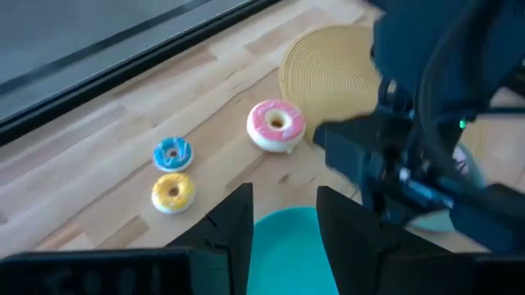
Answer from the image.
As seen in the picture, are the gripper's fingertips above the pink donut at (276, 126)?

no

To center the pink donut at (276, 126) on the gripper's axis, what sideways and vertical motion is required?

right: 7 mm, down: 51 mm

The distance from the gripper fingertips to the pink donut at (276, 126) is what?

308 mm

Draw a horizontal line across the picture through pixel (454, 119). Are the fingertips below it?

yes

